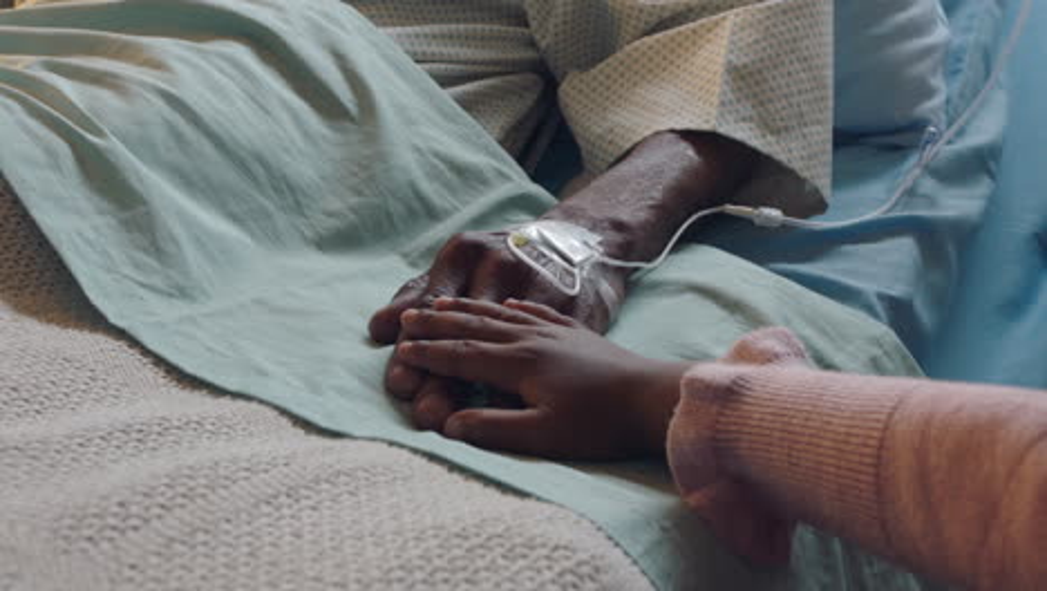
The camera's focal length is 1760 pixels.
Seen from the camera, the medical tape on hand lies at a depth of 78 cm.
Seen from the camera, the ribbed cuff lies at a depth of 60 cm.
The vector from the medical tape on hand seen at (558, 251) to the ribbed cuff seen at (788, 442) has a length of 21 cm.
